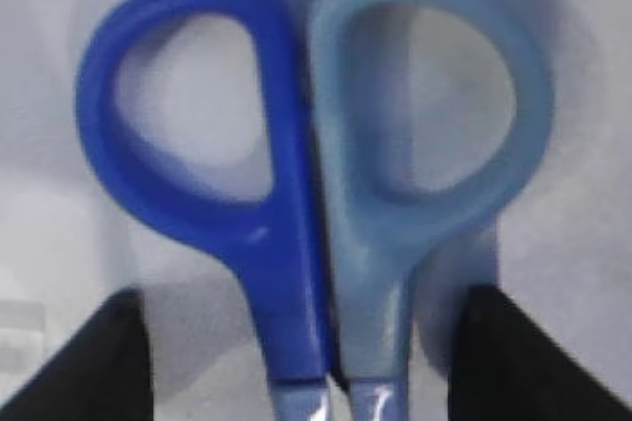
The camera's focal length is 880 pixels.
Query: Distance from the end of the fingers to the blue scissors at <315, 336>, please. Report lengths in millimetres. Tell me briefly.
Result: 8 mm from the fingertips.
